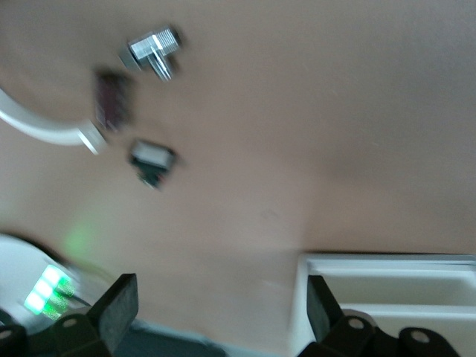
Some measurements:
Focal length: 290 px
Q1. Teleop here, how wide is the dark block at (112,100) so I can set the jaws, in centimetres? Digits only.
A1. 3.9

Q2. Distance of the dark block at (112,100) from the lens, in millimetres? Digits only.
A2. 298

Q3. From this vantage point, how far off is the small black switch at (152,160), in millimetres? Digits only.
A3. 346

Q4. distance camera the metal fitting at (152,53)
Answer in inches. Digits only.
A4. 10.5

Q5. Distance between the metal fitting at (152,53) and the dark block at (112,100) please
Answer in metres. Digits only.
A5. 0.069

